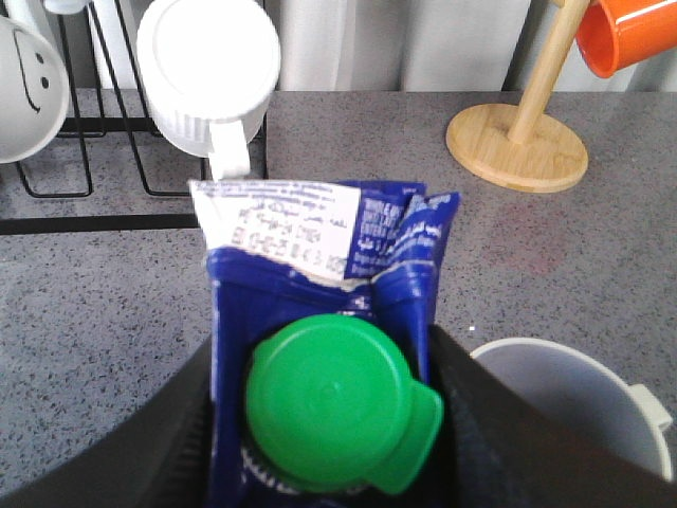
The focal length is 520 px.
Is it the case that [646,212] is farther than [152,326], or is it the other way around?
[646,212]

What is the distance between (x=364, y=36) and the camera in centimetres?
52.9

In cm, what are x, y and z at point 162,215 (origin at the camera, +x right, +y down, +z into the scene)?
(-13.1, -1.2, 38.7)

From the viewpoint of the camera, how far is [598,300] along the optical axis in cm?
36.3

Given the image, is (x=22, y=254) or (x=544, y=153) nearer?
(x=22, y=254)

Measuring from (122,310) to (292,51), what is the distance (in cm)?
31.3

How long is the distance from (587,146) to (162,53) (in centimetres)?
40.4

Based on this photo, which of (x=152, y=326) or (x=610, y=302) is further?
(x=610, y=302)

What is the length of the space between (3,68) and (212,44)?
108 mm

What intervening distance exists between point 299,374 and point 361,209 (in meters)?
0.034

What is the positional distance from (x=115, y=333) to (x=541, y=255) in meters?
0.301

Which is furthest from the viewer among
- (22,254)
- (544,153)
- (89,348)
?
(544,153)

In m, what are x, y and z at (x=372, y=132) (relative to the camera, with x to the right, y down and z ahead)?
(0.033, -0.095, 0.501)

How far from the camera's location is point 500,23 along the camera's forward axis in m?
0.520

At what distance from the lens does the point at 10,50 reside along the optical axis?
278 mm

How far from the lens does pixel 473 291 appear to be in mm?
363

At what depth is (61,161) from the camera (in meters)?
0.423

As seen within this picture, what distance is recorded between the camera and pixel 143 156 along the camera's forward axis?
0.439 m

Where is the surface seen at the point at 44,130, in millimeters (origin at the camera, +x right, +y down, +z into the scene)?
(-185, -63, 330)

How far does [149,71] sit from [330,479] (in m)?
0.247

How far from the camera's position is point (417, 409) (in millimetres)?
91

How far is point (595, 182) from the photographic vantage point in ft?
1.517

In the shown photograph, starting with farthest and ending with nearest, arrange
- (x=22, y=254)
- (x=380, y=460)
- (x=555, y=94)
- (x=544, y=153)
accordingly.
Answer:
(x=555, y=94), (x=544, y=153), (x=22, y=254), (x=380, y=460)
